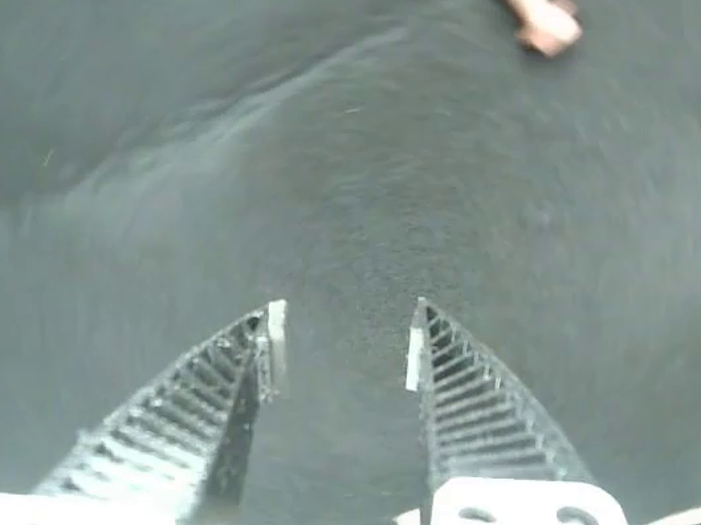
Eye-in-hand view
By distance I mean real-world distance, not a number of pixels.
distance between the point at x=225, y=176 and the point at x=675, y=211 = 0.170 m
distance camera to the point at x=225, y=176 = 0.223 m
nearer the camera, the point at x=570, y=390 or the point at x=486, y=74 = The point at x=486, y=74
Euclidean the point at x=486, y=74–the point at x=570, y=390 = 0.139 m
